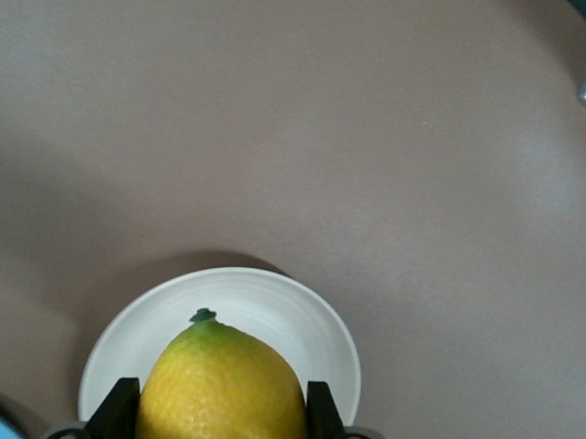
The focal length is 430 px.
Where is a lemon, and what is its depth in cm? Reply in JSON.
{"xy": [222, 423], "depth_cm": 12.4}
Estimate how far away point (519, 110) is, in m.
0.32
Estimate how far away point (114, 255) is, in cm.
28.7
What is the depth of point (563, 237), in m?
0.35
